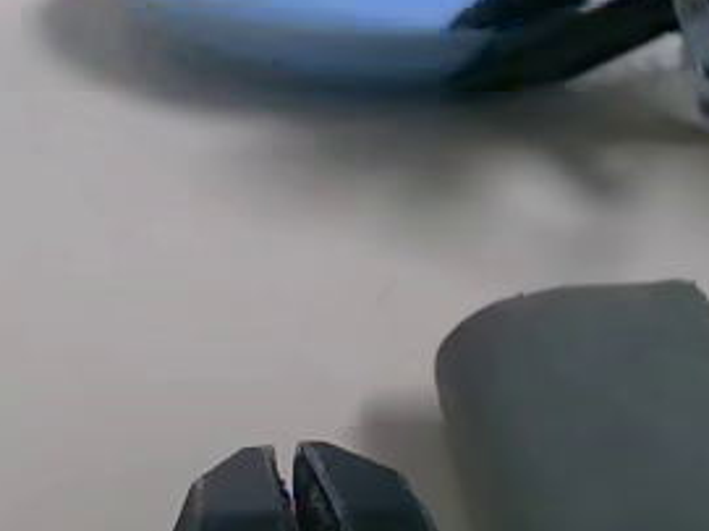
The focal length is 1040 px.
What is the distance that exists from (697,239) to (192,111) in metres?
0.158

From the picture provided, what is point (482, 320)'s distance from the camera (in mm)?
216

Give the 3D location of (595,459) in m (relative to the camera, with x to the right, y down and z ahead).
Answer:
(0.041, 0.033, 0.183)

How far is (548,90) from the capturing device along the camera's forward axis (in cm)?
36.5

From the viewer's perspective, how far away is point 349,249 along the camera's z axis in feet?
0.928

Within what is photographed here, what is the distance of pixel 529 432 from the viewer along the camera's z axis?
0.191m

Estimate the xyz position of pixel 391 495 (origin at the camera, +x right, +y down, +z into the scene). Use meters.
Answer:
(0.003, 0.018, 0.080)

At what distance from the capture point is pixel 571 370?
0.201 meters

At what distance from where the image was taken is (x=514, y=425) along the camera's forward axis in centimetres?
19.4

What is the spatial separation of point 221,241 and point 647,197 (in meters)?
0.122

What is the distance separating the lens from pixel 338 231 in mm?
290

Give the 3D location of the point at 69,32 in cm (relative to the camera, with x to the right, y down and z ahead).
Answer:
(-10.9, -8.9, 39.6)

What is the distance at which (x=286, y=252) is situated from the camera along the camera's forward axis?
0.919 ft

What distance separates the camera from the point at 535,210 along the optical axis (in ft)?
0.997

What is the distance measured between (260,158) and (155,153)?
0.032 m

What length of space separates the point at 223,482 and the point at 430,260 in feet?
0.661
